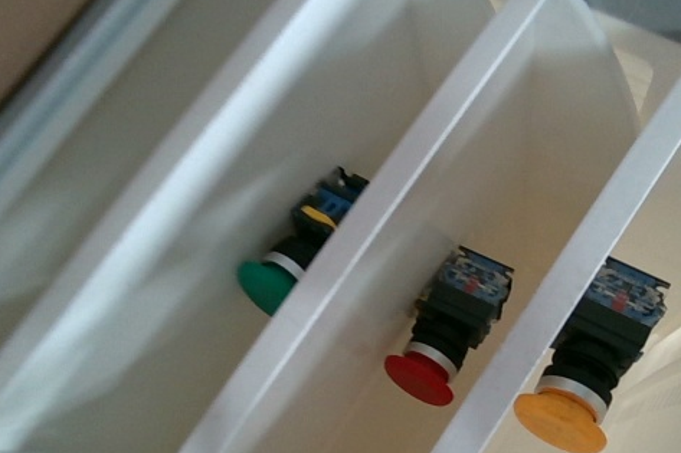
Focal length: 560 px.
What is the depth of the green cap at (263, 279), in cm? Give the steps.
Real size ≈ 1.9 cm
Edges: (250, 298), (275, 264)
Size in pixels = √((275 - 250)² + (298 - 264)²) = 42 px
Depth = focal length · real size / size in pixels = 560 · 1.9 / 42 = 25.3 cm
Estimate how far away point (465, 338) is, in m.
0.256
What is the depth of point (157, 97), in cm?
22.7
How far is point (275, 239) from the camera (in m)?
0.257
